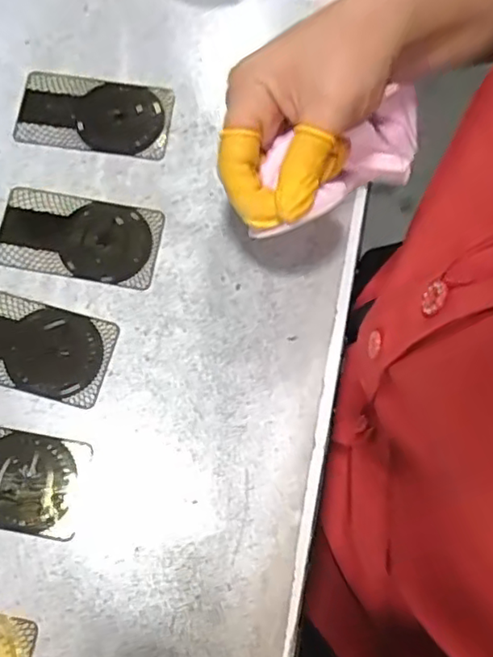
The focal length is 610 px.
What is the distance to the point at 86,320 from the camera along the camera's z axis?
1.040ft

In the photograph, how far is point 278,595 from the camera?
0.267m

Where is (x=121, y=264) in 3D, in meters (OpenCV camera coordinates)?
(-0.068, -0.032, 0.332)

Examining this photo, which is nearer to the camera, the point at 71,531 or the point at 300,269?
the point at 71,531

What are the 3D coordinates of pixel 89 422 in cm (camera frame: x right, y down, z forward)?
(-7.8, 4.7, 29.4)

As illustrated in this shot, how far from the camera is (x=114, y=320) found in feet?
1.047

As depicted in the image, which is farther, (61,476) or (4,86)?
(4,86)

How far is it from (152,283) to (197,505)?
0.121 m

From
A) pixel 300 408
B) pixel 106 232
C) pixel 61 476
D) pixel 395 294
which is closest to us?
pixel 395 294

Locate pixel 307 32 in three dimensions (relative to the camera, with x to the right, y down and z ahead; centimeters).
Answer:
(2.5, -12.7, 30.8)

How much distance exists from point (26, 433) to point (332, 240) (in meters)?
0.194

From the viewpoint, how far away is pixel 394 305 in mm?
252

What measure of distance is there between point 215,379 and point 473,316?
13.7cm

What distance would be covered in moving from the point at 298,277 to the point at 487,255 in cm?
13.4

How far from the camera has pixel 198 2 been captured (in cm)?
42.5

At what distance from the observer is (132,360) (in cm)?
31.0

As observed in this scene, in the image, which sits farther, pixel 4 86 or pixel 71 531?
pixel 4 86

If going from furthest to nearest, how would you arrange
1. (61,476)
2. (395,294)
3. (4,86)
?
(4,86) → (61,476) → (395,294)

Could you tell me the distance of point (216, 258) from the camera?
340mm

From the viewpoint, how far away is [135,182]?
35.7cm

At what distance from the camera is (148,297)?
1.072 ft

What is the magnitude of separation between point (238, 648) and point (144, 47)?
0.349 m

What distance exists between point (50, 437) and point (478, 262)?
0.200 m
